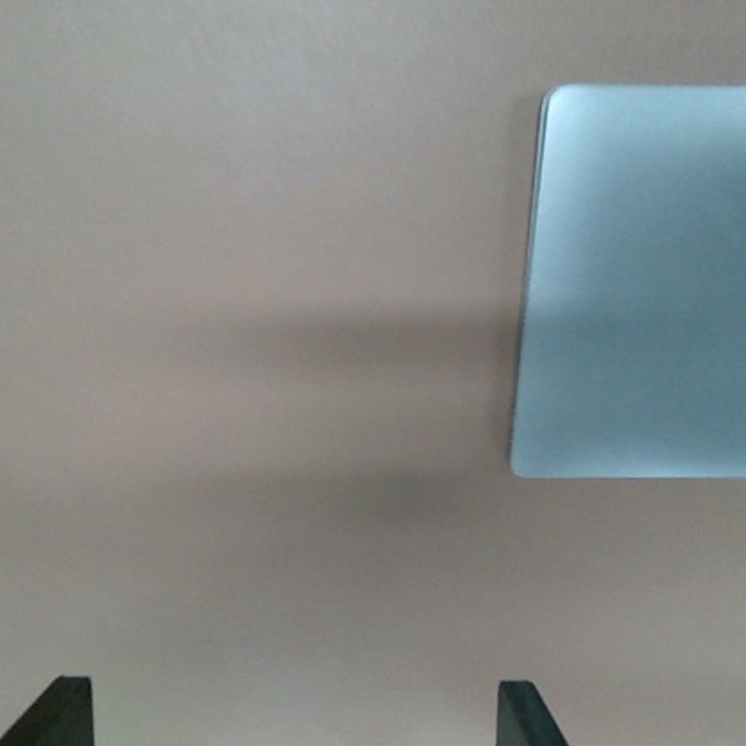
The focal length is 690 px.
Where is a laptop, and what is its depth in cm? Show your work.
Pixel: (713, 327)
Edges: (707, 87), (707, 476)
Apparent span = 476 - 87 = 389 px
Real span ≈ 21.3 cm
Distance = focal length * real span / apparent span = 690 * 21.3 / 389 = 37.8 cm
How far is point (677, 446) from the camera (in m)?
0.404
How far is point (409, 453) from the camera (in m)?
0.411
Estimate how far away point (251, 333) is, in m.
0.383
